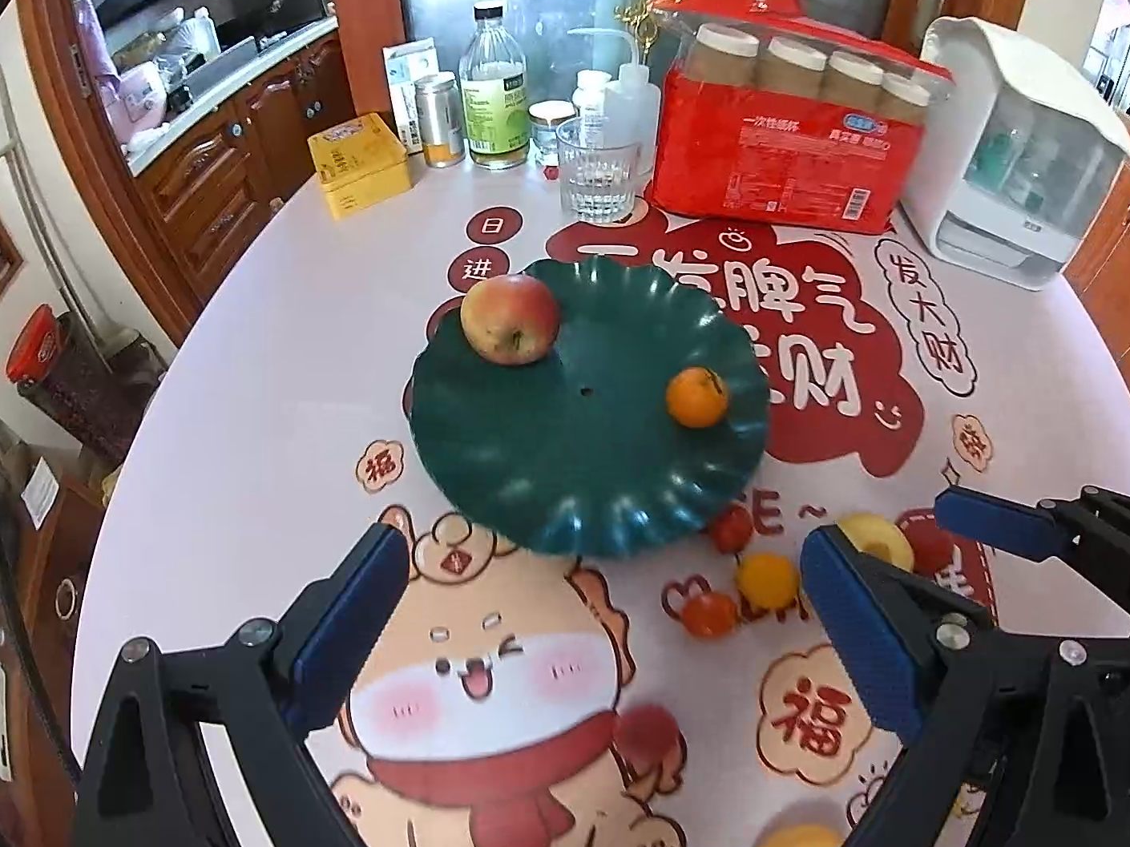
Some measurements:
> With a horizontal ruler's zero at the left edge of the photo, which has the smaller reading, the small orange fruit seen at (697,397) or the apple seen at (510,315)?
the apple
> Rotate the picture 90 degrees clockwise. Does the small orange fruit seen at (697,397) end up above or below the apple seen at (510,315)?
below
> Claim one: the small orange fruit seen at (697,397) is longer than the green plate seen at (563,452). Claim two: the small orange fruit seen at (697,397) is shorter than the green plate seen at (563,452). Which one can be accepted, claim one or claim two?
claim two
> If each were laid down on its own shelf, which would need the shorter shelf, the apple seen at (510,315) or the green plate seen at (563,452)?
the apple
